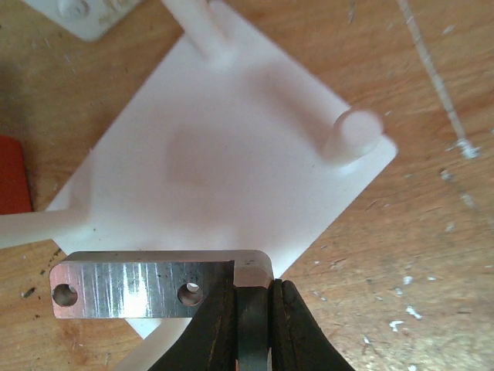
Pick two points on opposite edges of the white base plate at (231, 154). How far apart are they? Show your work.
Actual size ≈ 12.0 cm
Edge pixels: (112, 124), (293, 261)
Size in pixels = √((293 − 112)² + (261 − 124)²) = 227 px
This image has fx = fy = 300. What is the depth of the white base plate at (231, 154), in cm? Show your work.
Distance = focal length × actual size ÷ size in pixels = 300 × 12.0 ÷ 227 = 15.9 cm
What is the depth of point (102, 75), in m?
0.18
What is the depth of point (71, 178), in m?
0.17
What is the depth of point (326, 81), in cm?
15.6
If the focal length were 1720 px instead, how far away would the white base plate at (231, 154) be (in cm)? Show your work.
Distance = focal length × actual size ÷ size in pixels = 1720 × 12.0 ÷ 227 = 90.9 cm
